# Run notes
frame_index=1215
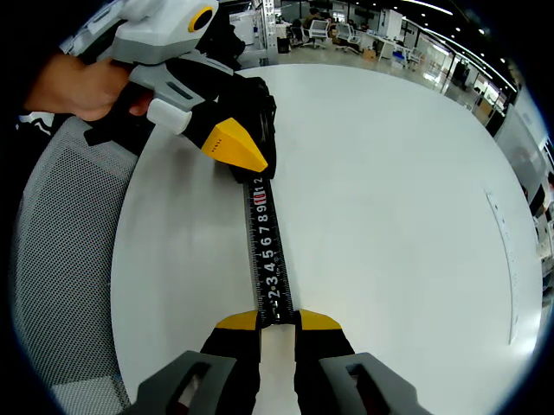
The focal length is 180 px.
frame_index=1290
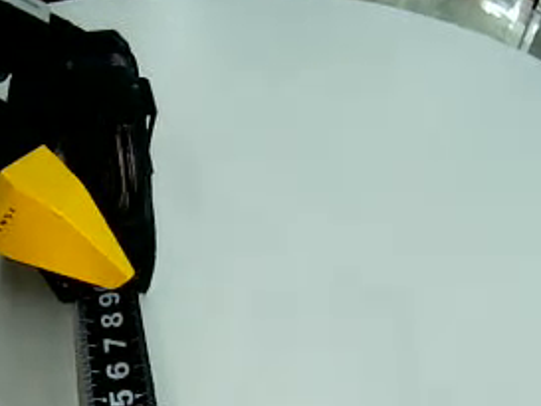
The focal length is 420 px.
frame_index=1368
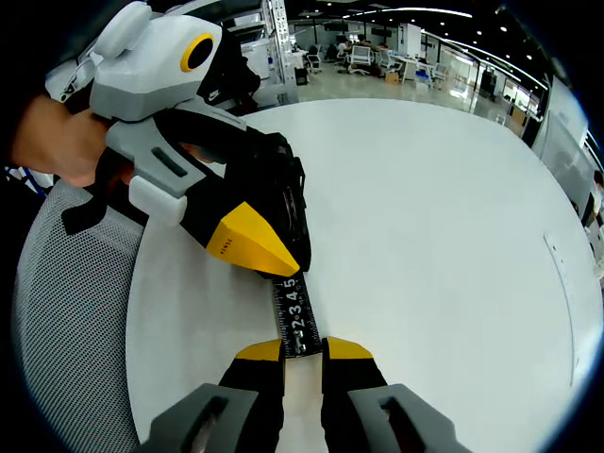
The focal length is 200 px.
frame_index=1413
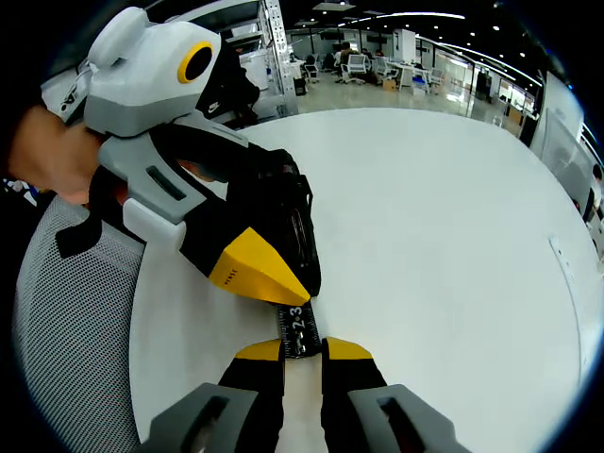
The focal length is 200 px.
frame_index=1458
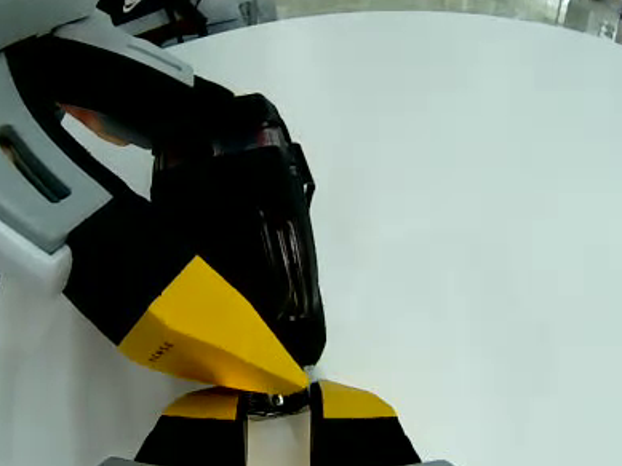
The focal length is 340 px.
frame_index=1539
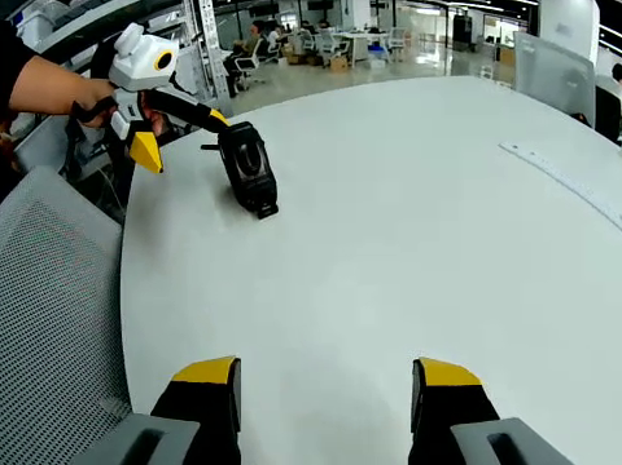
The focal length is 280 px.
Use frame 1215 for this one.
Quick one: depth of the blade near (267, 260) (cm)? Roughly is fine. Around 12cm.
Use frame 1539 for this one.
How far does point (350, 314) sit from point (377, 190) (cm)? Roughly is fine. Around 15cm.
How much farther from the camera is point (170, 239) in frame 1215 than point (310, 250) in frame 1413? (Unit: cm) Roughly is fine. 4cm.
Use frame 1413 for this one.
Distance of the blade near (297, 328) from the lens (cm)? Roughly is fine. Around 11cm.
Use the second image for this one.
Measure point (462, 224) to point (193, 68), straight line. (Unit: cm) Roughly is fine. Around 20cm.
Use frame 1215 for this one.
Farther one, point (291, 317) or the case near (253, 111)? The case near (253, 111).
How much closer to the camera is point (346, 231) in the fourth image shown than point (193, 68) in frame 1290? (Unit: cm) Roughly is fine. 10cm.
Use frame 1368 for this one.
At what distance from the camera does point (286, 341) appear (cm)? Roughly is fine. Around 11cm.
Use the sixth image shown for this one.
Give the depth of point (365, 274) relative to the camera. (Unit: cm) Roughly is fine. Around 22cm.
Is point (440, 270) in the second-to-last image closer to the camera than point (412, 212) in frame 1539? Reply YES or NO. YES.
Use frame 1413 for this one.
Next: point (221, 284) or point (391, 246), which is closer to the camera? Point (221, 284).
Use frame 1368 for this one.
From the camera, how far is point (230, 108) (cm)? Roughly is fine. Around 74cm.
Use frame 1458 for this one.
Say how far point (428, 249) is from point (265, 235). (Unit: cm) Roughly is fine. Around 10cm.
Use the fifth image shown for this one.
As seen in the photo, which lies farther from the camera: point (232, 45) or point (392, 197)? Point (232, 45).
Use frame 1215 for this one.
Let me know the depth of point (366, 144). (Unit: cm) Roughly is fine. Around 19cm.
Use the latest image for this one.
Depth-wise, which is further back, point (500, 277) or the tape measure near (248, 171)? The tape measure near (248, 171).
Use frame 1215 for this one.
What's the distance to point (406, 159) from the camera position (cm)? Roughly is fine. Around 18cm.
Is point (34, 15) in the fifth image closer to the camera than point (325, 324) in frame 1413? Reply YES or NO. YES.
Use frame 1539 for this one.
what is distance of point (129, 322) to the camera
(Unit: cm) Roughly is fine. Around 21cm.
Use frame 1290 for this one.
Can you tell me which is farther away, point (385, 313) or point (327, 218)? Point (327, 218).
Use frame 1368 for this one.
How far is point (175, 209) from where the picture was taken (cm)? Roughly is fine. Around 8cm.
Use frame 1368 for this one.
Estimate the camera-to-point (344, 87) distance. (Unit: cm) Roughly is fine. Around 249cm.
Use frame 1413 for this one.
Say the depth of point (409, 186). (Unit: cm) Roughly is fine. Around 20cm.
